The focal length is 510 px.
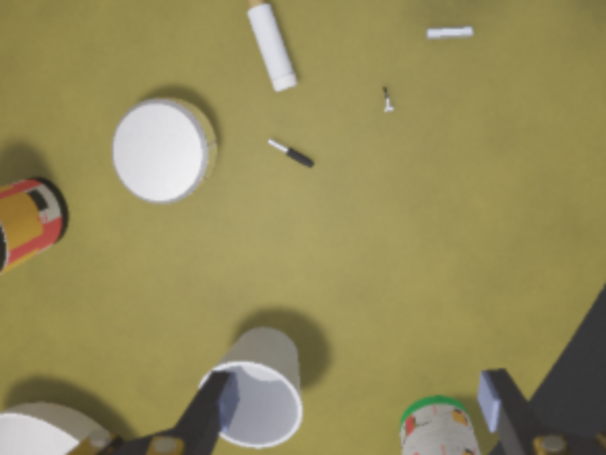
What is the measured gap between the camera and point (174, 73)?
409 millimetres

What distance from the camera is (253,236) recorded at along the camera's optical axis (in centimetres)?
43.9

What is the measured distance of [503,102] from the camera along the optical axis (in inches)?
15.19

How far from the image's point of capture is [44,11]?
1.331ft

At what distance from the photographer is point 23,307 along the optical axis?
1.608ft

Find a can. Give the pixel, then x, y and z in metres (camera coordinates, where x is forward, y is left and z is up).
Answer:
(164,149), at (0.391, 0.110, 0.060)

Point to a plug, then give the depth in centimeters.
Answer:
(292, 154), 40.9 centimeters

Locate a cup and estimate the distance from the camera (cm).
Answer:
(263, 391), 45.8 cm

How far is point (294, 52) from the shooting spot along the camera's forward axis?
1.294ft

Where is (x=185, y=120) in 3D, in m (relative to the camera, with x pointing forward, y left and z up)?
(0.383, 0.092, 0.081)

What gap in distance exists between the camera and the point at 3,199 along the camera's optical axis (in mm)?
373

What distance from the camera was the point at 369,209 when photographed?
0.422m

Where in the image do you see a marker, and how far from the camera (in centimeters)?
(269, 40), 37.6 centimeters

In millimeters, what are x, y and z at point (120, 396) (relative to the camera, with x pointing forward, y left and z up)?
(504, 195, -179)
